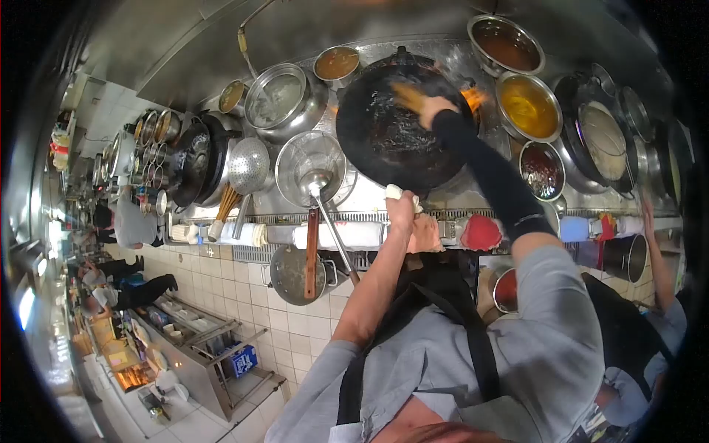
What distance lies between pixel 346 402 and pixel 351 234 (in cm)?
58.8

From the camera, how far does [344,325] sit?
41.4 centimetres

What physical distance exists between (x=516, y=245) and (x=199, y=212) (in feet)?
4.761

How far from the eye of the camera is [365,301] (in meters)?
0.440

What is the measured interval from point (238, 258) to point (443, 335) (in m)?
1.975

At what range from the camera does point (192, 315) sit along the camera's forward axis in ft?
5.869

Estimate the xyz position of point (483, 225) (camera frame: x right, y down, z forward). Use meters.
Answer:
(0.438, 0.013, 0.682)

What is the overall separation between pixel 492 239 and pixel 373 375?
64.0 centimetres

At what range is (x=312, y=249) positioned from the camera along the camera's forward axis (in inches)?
29.85

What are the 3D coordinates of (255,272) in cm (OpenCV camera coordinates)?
(-83.4, 43.0, 176.4)

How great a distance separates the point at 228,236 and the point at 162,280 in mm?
2534

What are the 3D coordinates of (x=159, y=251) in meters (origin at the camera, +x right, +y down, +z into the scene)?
(-2.653, 0.404, 2.220)

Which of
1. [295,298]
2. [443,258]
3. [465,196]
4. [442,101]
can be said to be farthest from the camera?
[443,258]

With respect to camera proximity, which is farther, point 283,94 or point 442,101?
point 283,94

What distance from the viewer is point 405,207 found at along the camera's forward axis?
1.813 ft

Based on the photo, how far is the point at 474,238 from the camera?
68.1 centimetres

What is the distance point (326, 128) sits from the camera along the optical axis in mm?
879

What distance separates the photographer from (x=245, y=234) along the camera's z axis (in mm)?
857

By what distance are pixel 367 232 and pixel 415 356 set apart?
1.715 feet

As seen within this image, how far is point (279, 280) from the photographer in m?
1.092

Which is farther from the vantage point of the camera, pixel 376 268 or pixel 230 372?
pixel 230 372

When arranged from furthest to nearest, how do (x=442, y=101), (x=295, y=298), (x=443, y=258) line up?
(x=443, y=258) → (x=295, y=298) → (x=442, y=101)
